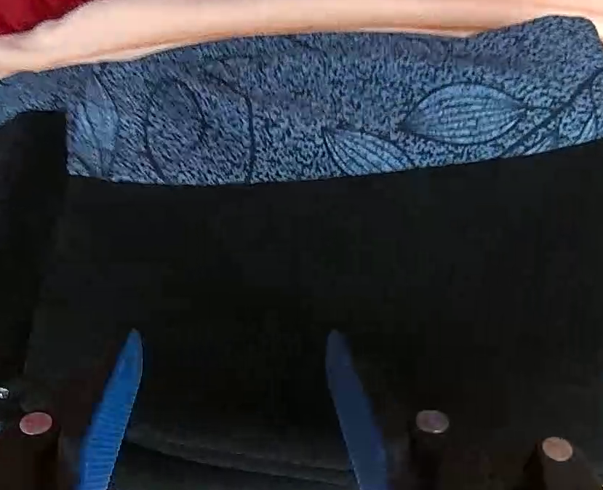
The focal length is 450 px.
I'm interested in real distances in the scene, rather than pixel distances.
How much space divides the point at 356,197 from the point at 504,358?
78 mm

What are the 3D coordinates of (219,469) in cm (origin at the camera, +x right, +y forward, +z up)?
(-2.7, 14.4, -8.1)

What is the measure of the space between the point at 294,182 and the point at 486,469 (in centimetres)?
11.9

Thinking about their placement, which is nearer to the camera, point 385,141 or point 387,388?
point 387,388

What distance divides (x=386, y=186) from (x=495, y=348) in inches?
2.74

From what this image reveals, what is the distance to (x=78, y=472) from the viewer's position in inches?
2.62

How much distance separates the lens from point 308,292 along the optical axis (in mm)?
153

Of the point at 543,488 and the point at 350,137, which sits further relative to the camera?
the point at 350,137

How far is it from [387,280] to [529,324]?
55 mm

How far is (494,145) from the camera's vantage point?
155 mm

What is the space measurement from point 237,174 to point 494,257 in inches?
3.93

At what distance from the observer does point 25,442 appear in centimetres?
6.7

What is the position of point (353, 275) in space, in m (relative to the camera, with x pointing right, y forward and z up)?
(0.018, 0.153, -0.011)

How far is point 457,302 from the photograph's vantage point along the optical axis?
5.80 inches

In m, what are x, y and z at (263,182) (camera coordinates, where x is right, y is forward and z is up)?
(-0.014, 0.165, 0.023)

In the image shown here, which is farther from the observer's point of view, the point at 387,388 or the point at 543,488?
the point at 387,388

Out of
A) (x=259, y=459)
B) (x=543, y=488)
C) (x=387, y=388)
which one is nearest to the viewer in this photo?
(x=543, y=488)

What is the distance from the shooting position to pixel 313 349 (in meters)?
0.15

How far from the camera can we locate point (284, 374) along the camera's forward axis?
0.14 metres

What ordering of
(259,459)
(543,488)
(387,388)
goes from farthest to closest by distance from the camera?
(259,459) → (387,388) → (543,488)

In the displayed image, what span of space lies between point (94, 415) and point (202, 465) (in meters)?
0.08

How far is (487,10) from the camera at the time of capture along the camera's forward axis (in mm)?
173

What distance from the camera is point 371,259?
154 mm
